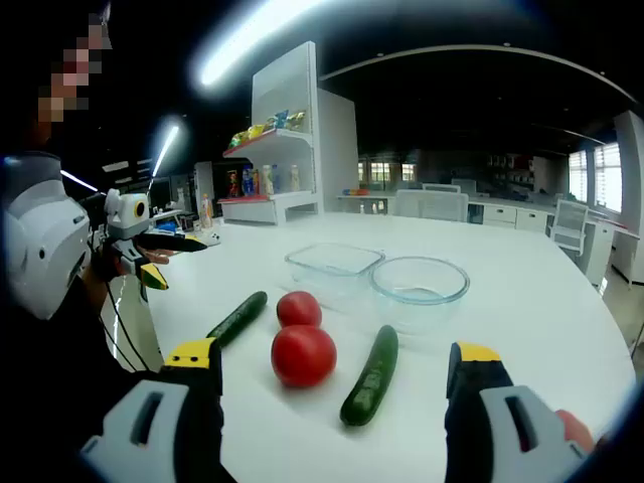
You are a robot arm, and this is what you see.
### Measure how much further back the point at (327,135) is relative to the point at (502,230). Give it in centimeters. Answer in a sentence.
The gap is 232.3 centimeters.

### Is the point at (496,329) at a shallower depth than the point at (338,114)?
yes

### does the point at (329,308) sit further than 70 centimeters away from the lens
no

### From the point at (463,197), how far is the point at (327,135), in centimeters? Tell me briefly.
Around 269.6 centimeters, point to point.

### For this image, determine the depth of the point at (193,113). Give it in centimeters. Tell me briefly.
Depth: 303.8 centimeters.

### What distance is the point at (463,197) from the camera at, in centimeters? Tell me briefly.
Approximately 97.6 centimeters.

